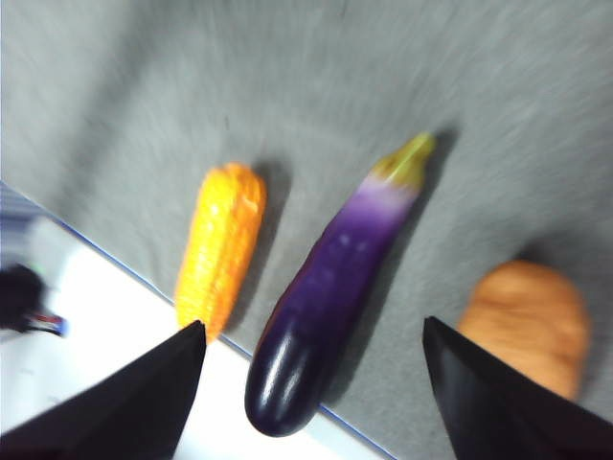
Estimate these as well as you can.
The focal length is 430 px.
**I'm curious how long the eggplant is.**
178mm

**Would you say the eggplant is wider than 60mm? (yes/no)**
no

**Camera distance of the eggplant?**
249mm

